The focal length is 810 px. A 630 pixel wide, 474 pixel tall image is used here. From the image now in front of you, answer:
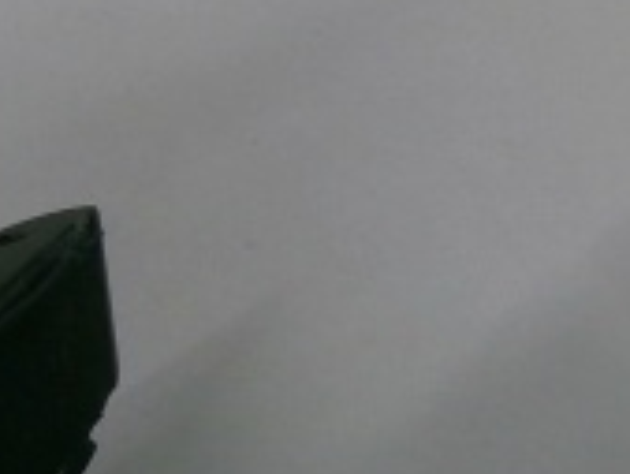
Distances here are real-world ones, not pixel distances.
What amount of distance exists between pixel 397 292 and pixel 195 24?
6.7cm

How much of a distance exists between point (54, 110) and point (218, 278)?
4.6cm

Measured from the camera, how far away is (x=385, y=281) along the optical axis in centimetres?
12.8

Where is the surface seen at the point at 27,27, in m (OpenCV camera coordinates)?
(-0.054, -0.040, 0.157)

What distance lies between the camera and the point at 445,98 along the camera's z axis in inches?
5.71

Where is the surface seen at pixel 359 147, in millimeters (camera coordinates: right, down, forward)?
(8, -16, 141)

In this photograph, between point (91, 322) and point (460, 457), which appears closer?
point (91, 322)

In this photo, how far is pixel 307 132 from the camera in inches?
5.61

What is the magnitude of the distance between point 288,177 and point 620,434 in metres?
0.066

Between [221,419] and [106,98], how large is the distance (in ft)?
0.207

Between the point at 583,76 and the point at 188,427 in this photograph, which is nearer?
the point at 188,427

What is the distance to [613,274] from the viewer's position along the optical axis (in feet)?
0.416

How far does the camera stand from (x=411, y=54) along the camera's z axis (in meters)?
0.150

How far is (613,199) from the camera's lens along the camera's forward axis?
13.3 centimetres

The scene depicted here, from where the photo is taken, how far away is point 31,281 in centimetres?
7.8

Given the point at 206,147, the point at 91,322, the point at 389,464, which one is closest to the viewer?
the point at 91,322

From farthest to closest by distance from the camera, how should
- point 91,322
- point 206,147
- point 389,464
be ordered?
point 206,147 > point 389,464 > point 91,322

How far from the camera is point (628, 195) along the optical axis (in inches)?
5.26

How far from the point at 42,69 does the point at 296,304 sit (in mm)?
67

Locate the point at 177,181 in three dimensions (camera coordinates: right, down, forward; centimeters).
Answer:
(-2.3, -1.0, 13.9)

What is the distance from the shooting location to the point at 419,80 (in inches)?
5.79

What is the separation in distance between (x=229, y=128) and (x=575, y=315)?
0.067 m

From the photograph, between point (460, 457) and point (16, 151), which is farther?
point (16, 151)
